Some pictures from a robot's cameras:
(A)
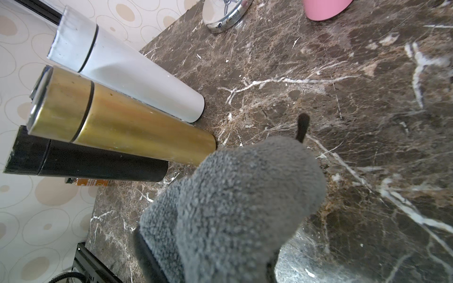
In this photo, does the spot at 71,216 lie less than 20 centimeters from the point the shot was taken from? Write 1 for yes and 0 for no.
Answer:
0
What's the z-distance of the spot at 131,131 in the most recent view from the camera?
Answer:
17.7 centimeters.
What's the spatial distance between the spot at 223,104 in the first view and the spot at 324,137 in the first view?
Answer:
18.3 centimeters.
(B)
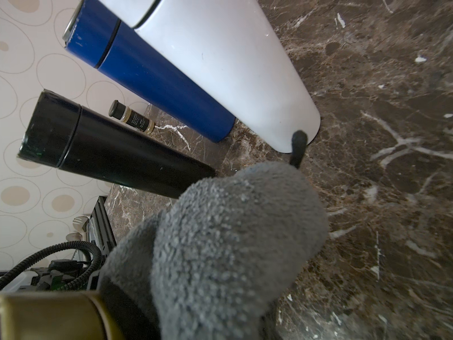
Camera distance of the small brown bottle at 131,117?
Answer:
45.5 centimeters.
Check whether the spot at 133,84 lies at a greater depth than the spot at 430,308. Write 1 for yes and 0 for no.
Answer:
1
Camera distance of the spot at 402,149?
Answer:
17.8 centimeters.
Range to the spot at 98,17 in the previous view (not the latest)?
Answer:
57.5 centimeters.
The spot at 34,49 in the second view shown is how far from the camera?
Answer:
41.3 centimeters.
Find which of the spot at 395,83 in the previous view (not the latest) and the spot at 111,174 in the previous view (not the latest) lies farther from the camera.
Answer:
The spot at 111,174 in the previous view (not the latest).
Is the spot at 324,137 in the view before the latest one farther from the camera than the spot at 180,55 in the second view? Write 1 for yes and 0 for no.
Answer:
1
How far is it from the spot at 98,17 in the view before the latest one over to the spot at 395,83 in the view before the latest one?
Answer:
84.4 centimeters.
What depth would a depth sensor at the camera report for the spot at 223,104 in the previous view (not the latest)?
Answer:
31.2 centimeters.
